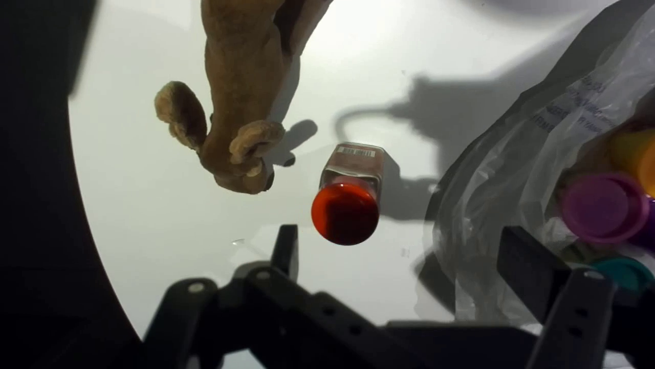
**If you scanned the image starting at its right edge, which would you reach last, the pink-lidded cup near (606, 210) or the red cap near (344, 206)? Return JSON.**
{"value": "the red cap"}

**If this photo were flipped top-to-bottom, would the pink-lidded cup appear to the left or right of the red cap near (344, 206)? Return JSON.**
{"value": "right"}

